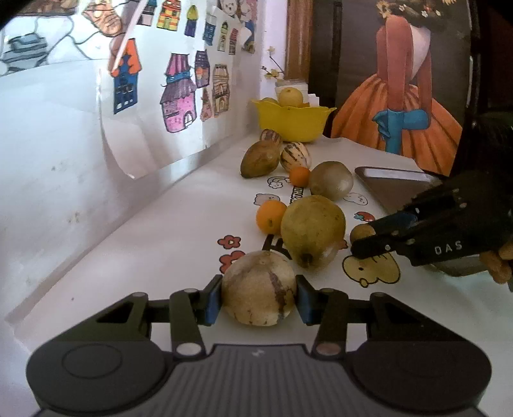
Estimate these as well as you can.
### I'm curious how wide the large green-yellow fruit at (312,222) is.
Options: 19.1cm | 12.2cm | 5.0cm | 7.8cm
5.0cm

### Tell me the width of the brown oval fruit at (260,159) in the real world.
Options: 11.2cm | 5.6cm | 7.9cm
5.6cm

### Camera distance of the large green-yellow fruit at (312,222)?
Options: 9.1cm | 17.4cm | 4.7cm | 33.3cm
17.4cm

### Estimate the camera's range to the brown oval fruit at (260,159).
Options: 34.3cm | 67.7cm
34.3cm

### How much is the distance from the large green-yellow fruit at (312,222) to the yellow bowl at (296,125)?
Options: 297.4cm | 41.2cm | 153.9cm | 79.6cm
41.2cm

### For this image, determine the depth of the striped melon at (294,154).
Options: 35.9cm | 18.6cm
35.9cm

